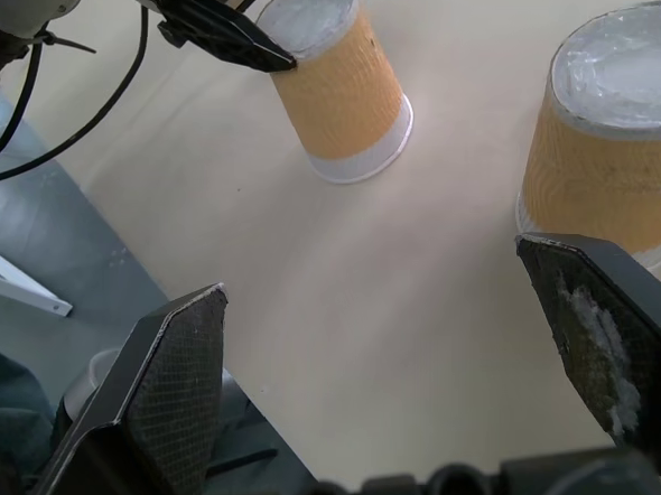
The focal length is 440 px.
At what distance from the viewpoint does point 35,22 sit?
25.1cm

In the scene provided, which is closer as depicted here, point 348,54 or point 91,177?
point 348,54

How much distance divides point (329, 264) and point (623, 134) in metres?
0.15

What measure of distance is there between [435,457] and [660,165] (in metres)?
0.14

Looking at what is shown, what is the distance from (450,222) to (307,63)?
110 millimetres

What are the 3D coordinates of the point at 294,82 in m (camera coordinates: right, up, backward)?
(-0.018, 0.081, -0.218)

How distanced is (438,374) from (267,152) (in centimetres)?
18.4

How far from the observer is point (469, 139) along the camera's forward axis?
0.26 meters

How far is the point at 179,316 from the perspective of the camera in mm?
81

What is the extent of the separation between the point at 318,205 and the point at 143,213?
131mm

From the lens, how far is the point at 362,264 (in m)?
0.24

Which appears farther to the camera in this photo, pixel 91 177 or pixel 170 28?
pixel 91 177

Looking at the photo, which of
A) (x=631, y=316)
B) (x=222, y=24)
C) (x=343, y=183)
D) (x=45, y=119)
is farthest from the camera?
(x=45, y=119)

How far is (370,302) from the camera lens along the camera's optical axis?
229 mm

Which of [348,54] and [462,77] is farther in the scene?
[462,77]

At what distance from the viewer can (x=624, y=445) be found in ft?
0.22

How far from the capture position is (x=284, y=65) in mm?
204

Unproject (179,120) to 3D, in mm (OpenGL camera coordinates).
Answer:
(-119, 100, -347)

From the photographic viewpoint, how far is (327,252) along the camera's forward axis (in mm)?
251

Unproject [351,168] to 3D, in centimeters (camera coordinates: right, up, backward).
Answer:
(1.2, 4.7, -26.1)

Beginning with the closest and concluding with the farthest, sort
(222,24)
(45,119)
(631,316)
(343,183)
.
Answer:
(631,316), (222,24), (343,183), (45,119)

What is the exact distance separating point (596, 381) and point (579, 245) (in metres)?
0.02

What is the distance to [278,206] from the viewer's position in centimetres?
27.7
